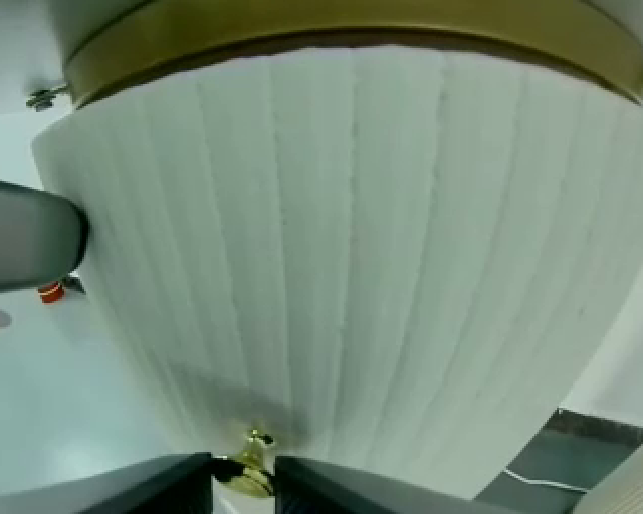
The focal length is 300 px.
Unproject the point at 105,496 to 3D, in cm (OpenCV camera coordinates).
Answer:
(-4.0, 4.6, 3.7)

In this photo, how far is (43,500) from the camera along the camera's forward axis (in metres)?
0.028

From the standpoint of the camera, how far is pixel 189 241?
7.8cm

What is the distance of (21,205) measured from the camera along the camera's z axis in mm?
61

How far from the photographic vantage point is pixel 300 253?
7.3 cm

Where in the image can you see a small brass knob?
(254,454)

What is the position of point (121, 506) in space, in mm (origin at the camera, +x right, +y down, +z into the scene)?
(-36, 47, 36)

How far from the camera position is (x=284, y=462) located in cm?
7.5

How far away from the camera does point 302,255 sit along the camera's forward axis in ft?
0.241

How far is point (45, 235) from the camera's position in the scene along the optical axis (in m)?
0.069

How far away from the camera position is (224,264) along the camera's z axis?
7.9cm
